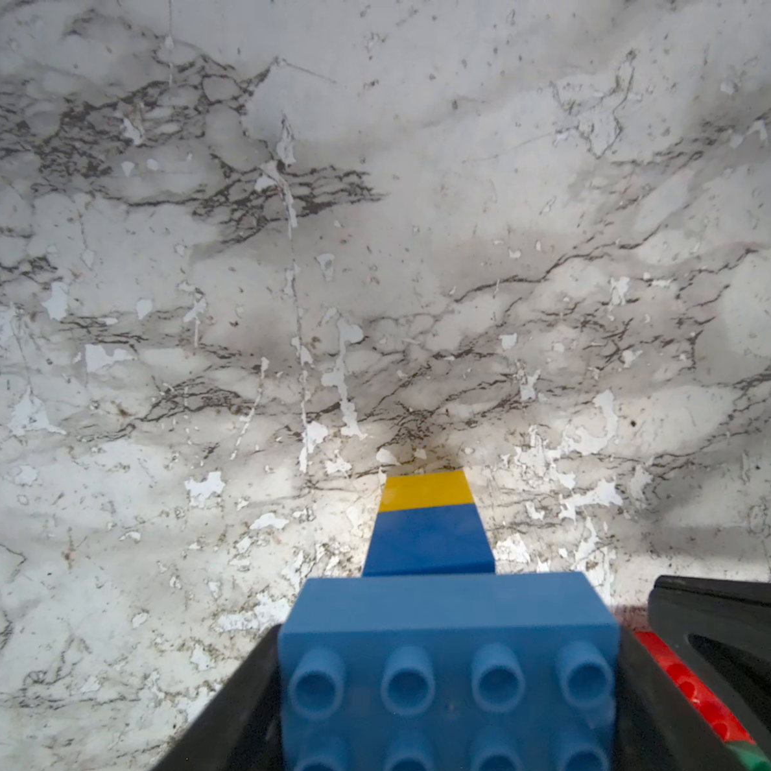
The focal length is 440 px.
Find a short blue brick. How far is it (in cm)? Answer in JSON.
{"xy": [423, 541], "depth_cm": 12.3}
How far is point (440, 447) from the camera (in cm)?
17.7
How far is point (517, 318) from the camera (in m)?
0.173
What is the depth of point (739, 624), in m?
0.126
